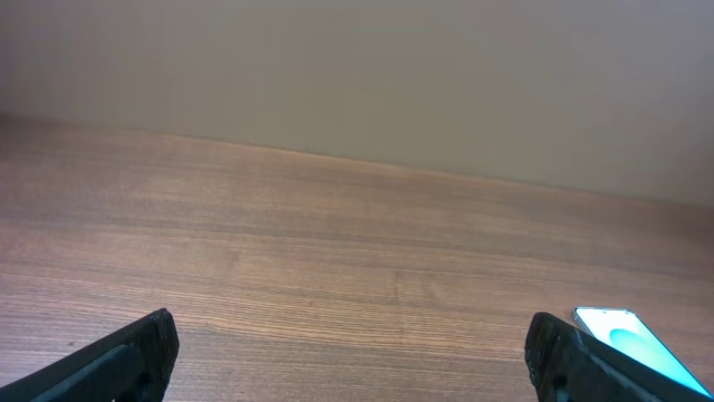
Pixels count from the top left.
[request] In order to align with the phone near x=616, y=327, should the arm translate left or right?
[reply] Right.
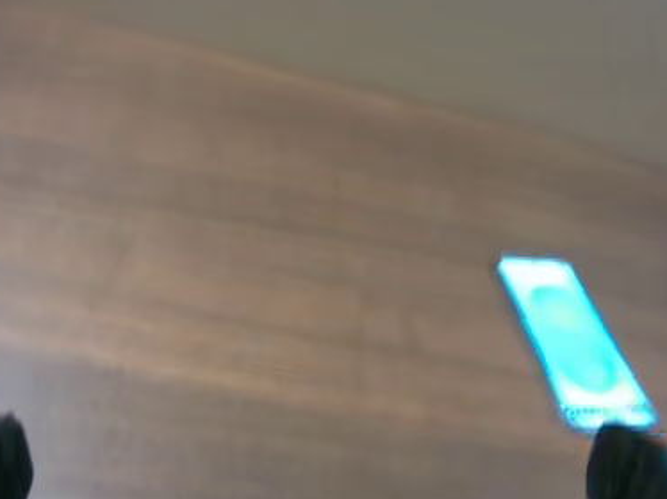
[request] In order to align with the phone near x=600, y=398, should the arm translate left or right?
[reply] Right.
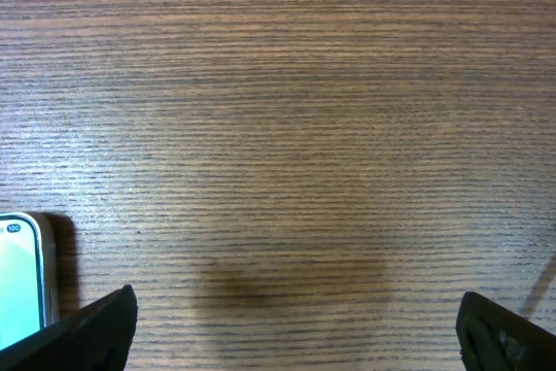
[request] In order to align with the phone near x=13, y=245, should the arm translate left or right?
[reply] Left.
